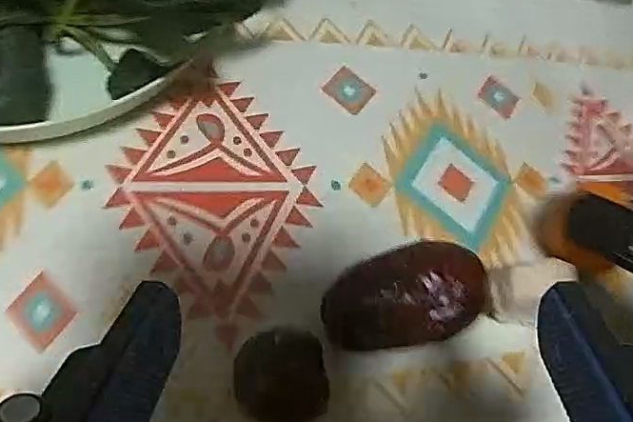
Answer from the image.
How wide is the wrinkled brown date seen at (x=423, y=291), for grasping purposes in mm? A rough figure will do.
29 millimeters.
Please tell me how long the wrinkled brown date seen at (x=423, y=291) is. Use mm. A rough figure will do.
51 millimeters.
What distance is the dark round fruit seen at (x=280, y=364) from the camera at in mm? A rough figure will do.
144 millimeters.
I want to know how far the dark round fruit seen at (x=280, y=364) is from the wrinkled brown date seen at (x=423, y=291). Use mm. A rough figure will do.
46 millimeters.
